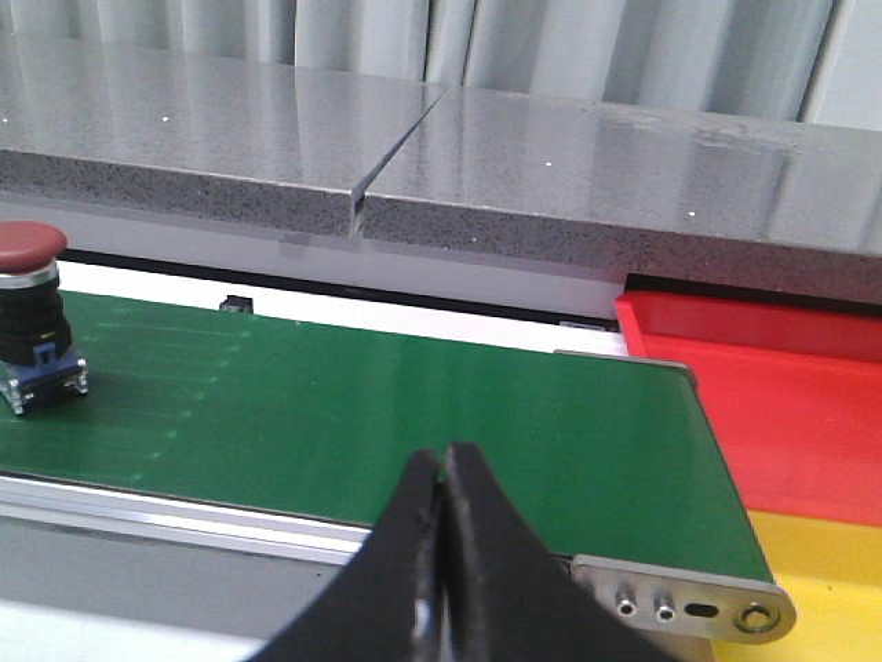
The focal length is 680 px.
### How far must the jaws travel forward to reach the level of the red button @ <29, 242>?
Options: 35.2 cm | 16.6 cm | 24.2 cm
16.6 cm

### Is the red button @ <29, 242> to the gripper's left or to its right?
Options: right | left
left

